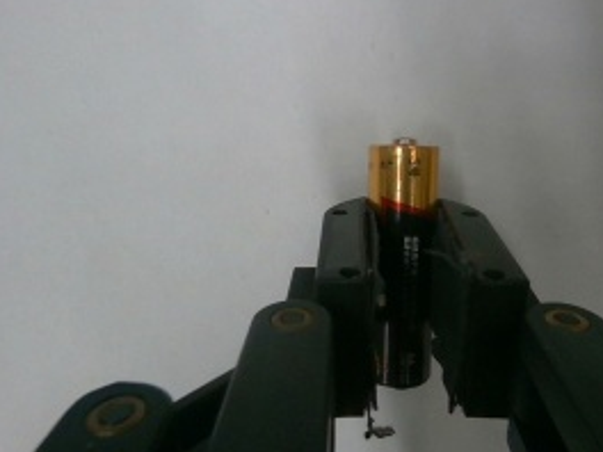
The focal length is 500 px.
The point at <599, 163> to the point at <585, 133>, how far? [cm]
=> 0.8 centimetres
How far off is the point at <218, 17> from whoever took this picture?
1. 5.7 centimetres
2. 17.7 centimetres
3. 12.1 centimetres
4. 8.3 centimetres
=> 3
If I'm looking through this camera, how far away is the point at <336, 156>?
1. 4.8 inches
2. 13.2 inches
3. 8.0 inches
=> 1
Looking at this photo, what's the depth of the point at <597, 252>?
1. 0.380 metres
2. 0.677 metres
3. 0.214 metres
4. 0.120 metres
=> 4
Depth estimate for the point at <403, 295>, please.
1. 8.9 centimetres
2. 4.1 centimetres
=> 1
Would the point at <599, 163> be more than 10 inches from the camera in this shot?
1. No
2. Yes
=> 1
